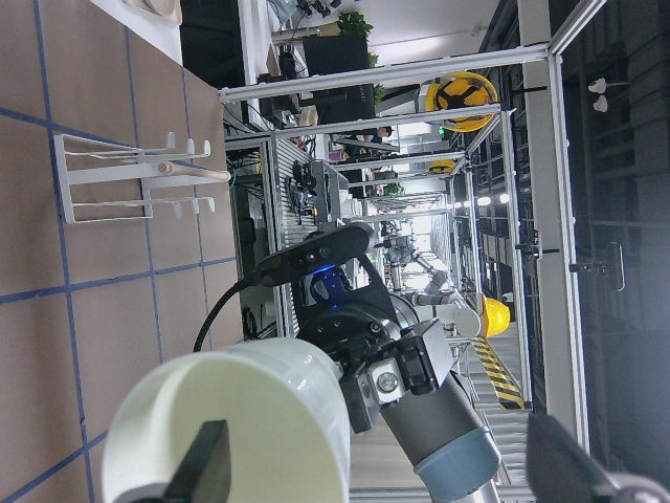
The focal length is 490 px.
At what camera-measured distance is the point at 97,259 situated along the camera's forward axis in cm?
79.4

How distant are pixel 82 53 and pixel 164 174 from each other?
28.7 cm

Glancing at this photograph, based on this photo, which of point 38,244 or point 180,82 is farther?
point 180,82

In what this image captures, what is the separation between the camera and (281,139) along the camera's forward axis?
2.131 m

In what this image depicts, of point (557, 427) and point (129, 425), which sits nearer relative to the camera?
point (557, 427)

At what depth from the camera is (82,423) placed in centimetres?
72.4

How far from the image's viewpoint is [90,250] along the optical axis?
2.550 ft

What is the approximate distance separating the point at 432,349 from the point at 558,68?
4.198ft

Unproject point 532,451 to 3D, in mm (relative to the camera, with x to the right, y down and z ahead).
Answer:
(57, 58, 143)

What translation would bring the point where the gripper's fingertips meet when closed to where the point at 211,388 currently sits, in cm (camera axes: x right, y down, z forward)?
(-6.4, -0.2, 4.1)

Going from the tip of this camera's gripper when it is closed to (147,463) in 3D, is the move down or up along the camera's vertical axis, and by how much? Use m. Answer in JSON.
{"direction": "down", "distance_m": 0.028}

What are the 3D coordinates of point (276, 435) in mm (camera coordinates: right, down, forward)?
(-25, 74, 196)

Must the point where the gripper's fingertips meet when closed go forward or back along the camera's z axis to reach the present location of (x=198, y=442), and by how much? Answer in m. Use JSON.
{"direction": "back", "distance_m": 0.031}

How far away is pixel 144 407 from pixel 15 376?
0.534 metres

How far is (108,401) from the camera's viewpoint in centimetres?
79.0

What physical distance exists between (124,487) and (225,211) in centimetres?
122.4

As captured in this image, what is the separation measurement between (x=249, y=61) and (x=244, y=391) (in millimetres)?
1944

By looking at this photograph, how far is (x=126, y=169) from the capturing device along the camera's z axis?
0.705 meters

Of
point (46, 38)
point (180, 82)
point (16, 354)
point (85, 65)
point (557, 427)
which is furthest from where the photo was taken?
point (180, 82)

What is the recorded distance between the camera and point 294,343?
25.4 centimetres

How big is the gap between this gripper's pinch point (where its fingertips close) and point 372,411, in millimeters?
95

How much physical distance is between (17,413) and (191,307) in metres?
0.513

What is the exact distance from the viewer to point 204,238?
1214 millimetres

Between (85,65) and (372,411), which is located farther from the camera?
(85,65)

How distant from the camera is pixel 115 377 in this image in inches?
32.17

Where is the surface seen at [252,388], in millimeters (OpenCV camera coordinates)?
(-35, 55, 197)

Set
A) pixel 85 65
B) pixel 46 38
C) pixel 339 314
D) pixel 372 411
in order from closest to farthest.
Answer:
pixel 372 411 < pixel 339 314 < pixel 46 38 < pixel 85 65
